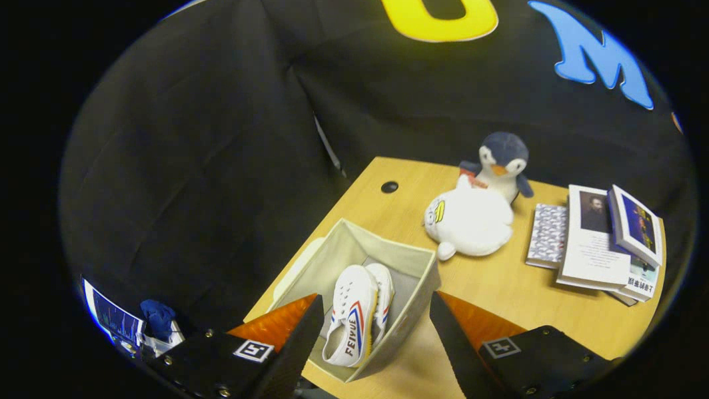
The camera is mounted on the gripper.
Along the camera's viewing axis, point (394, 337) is 24 centimeters out.
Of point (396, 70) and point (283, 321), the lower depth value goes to point (283, 321).
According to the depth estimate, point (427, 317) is 35 centimeters from the camera.
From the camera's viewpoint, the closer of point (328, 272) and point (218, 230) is point (328, 272).
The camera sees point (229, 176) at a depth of 77 centimeters.
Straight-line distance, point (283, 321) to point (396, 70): 70 centimeters.
